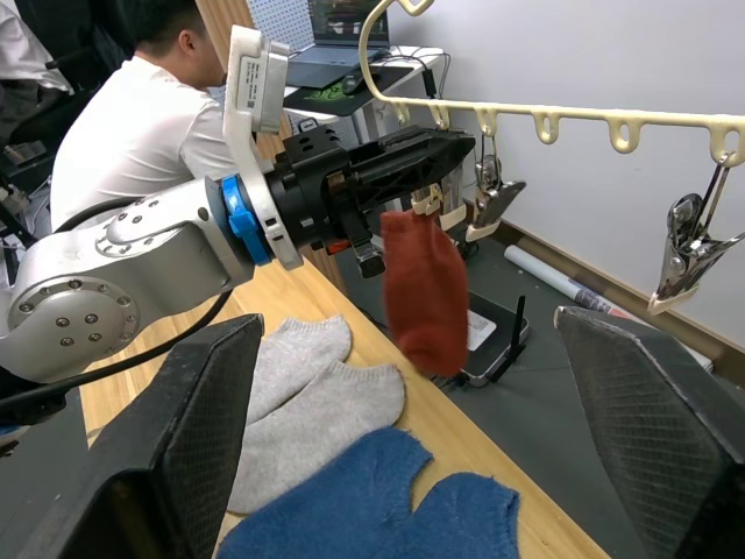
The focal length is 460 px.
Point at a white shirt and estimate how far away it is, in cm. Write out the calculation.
Pixel: (146, 136)
Endpoints: (57, 155), (217, 105)
Size in the image = sqrt((217 - 57)^2 + (155 - 105)^2) = 168 px
Actual size ≈ 30.6 cm
Depth = focal length * actual size / size in the image = 460 * 30.6 / 168 = 83.8 cm
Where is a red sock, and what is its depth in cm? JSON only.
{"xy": [425, 282], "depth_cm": 35.0}
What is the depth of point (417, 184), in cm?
25.4
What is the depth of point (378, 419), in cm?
38.9
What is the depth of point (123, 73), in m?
0.845
